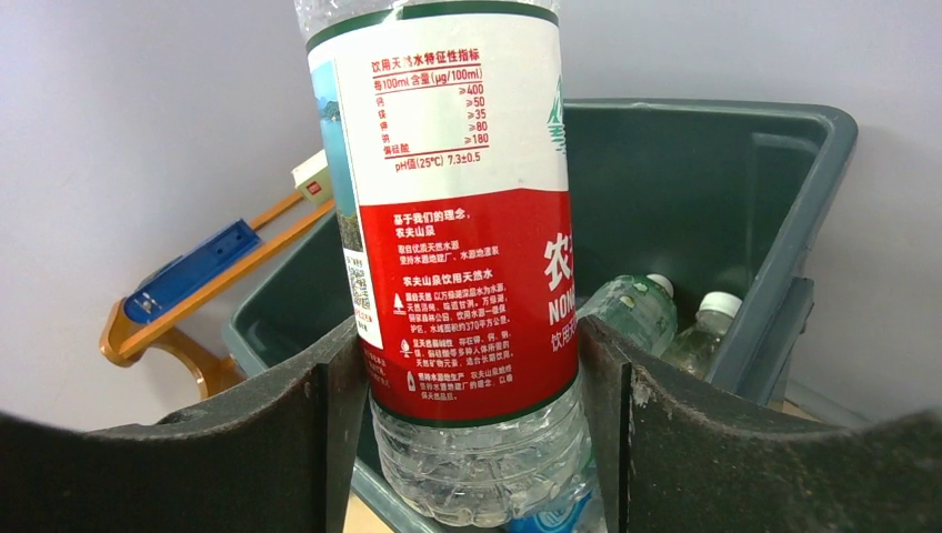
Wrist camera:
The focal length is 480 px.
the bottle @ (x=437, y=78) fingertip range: 7.8 centimetres
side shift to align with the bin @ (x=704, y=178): Right: 14.2 centimetres
